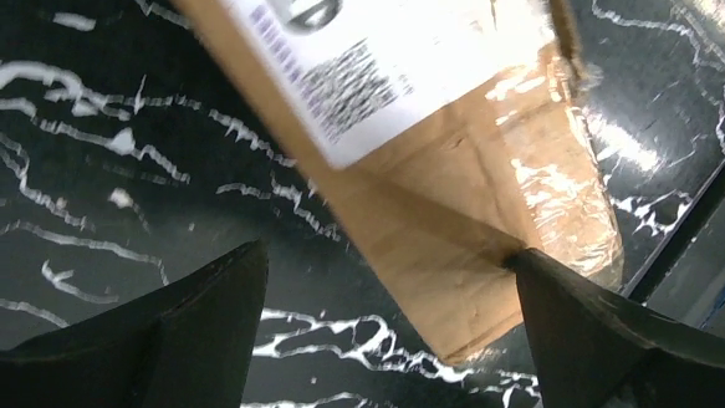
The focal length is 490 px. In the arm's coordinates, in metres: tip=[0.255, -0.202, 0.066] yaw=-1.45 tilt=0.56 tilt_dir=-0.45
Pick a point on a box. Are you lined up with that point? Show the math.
Box: at (391, 27)
Where the gripper would land: (393, 256)
Error right in the picture ≈ -0.007 m
Error up in the picture ≈ 0.068 m
Picture right, in the arm's axes = (cos(yaw), sin(yaw)) = (cos(-1.45), sin(-1.45)) = (0.121, -0.993)
Picture up, in the arm's axes = (-sin(yaw), cos(yaw)) = (0.993, 0.121)
Move = error right × picture right + error up × picture up = -0.007 × (0.121, -0.993) + 0.068 × (0.993, 0.121) = (0.067, 0.015) m
Target = tip + move = (0.255, -0.202) + (0.067, 0.015) = (0.322, -0.187) m
Length of the move = √(0.067² + 0.015²) = 0.069 m
Lined up (within 0.02 m)? 0.069 ≥ 0.02, so no
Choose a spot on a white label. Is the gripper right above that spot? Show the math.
White label: at (363, 24)
Where the gripper would land: (393, 256)
Error right in the picture ≈ -0.013 m
Error up in the picture ≈ 0.069 m
Picture right, in the arm's axes = (cos(yaw), sin(yaw)) = (cos(-1.45), sin(-1.45)) = (0.121, -0.993)
Picture up, in the arm's axes = (-sin(yaw), cos(yaw)) = (0.993, 0.121)
Move = error right × picture right + error up × picture up = -0.013 × (0.121, -0.993) + 0.069 × (0.993, 0.121) = (0.067, 0.021) m
Target = tip + move = (0.255, -0.202) + (0.067, 0.021) = (0.322, -0.181) m
Length of the move = √(0.067² + 0.021²) = 0.070 m
Lined up (within 0.02 m)? 0.070 ≥ 0.02, so no
